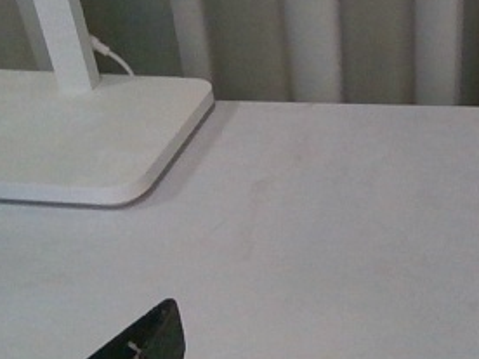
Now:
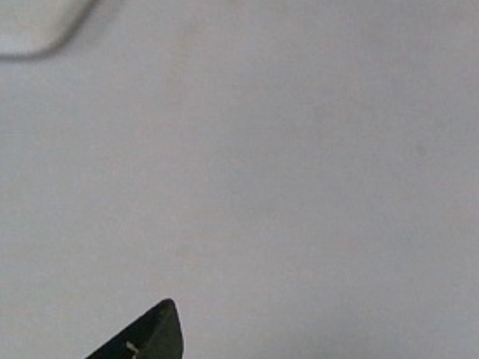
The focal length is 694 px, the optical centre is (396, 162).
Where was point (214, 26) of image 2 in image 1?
[282, 183]
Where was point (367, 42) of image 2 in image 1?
[422, 202]
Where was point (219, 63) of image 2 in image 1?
[286, 218]
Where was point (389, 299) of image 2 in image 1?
out of view
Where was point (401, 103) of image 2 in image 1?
[455, 261]
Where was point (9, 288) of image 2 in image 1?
out of view
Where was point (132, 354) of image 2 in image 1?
on the gripper
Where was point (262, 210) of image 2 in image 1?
out of view
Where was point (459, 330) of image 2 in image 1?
out of view
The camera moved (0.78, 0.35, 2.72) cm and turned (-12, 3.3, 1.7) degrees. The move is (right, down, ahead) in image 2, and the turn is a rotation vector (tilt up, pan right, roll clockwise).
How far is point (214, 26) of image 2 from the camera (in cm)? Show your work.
Match in image 1: (282, 183)
Lens distortion: small
Corrected for the turn = (282, 183) rotated by (12, -3.3, -1.7) degrees = (237, 40)
Disparity in x = 237 − 214 = 23 px
Pixels from centre = 237 − 396 = -159 px
Depth = (focal length × move right − pixels from centre × move ahead) / disparity = (694 × 0.78 − (-159) × 2.72) / 23 = (541.32 − (-432.48)) / 23 = 973.8 / 23 = 42.3 cm
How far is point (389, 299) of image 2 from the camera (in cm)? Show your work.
Match in image 1: out of view, so can't triangulate
Depth ≈ 26.7 cm
